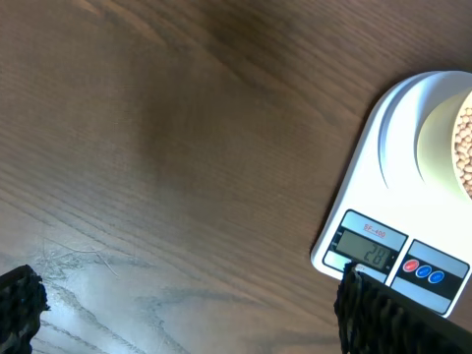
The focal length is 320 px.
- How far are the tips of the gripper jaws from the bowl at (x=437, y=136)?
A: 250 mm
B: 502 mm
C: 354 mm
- A: 250 mm
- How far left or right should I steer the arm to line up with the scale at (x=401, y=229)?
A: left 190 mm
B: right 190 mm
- B: right 190 mm
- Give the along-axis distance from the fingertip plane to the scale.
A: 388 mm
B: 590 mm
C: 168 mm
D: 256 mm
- C: 168 mm
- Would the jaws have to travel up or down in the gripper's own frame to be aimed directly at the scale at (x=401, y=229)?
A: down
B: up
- A: down
